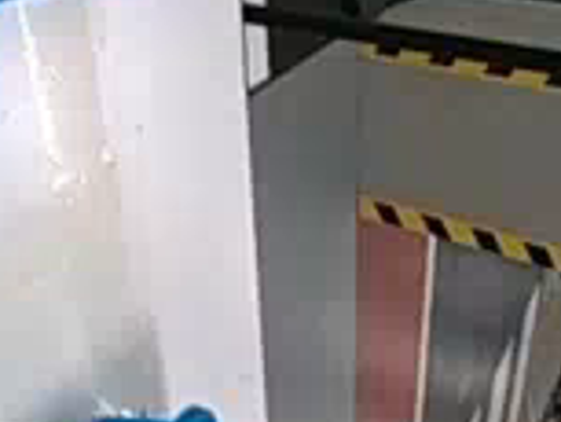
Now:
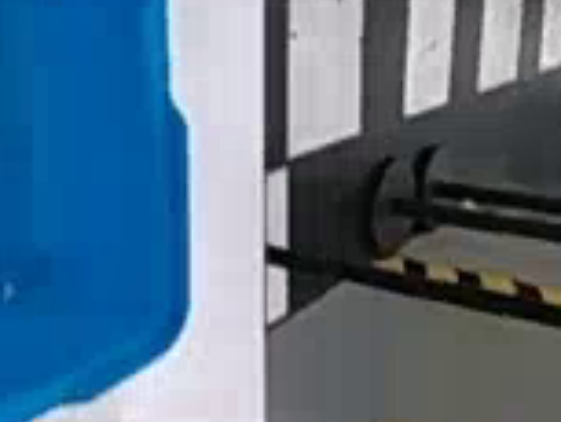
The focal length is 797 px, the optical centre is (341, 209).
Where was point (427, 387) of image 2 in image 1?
[411, 155]
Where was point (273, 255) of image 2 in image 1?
[250, 13]
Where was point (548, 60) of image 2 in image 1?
out of view
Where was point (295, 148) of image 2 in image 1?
out of view
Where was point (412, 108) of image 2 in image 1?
out of view
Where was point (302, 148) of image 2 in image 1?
out of view
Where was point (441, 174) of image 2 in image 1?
out of view
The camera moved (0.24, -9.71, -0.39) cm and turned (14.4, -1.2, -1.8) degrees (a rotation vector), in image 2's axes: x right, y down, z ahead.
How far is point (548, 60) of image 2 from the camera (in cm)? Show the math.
In image 1: out of view, so can't triangulate
Estimated depth ~ 417.7 cm
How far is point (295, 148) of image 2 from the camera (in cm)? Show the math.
In image 1: out of view, so can't triangulate
Estimated depth ~ 209.2 cm
